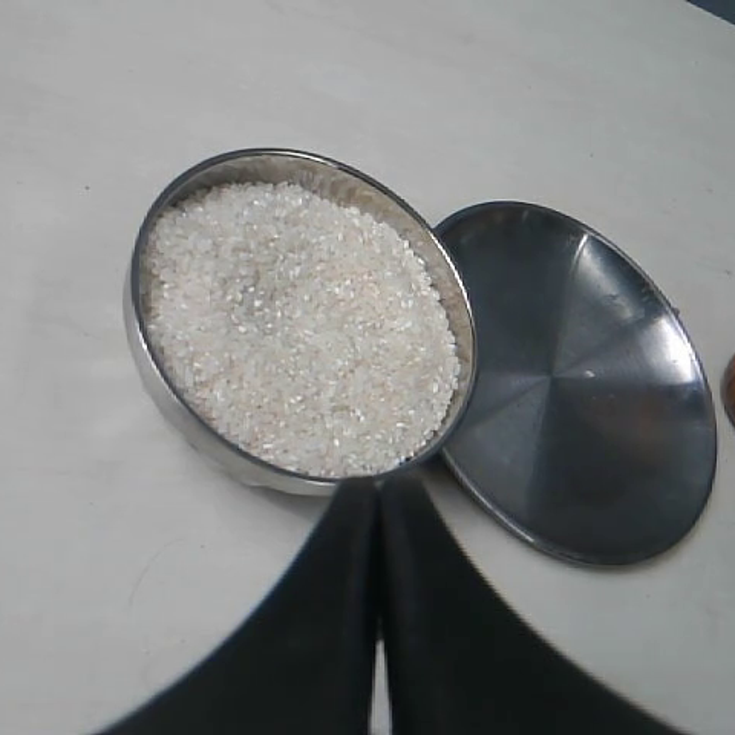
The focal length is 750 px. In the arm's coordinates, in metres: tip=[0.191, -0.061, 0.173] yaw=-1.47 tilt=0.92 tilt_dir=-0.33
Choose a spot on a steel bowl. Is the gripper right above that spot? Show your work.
Steel bowl: pixel (326, 176)
Where the gripper would land: (123, 620)
Error right in the picture ≈ 0.046 m
Error up in the picture ≈ 0.170 m
Picture right, in the arm's axes = (cos(yaw), sin(yaw)) = (cos(-1.47), sin(-1.47)) = (0.101, -0.995)
Picture up, in the arm's axes = (-sin(yaw), cos(yaw)) = (0.995, 0.101)
Move = error right × picture right + error up × picture up = 0.046 × (0.101, -0.995) + 0.170 × (0.995, 0.101) = (0.174, -0.029) m
Target = tip + move = (0.191, -0.061) + (0.174, -0.029) = (0.365, -0.090) m
Length of the move = √(0.174² + (-0.029)²) = 0.176 m
Lined up (within 0.02 m)? 0.176 ≥ 0.02, so no
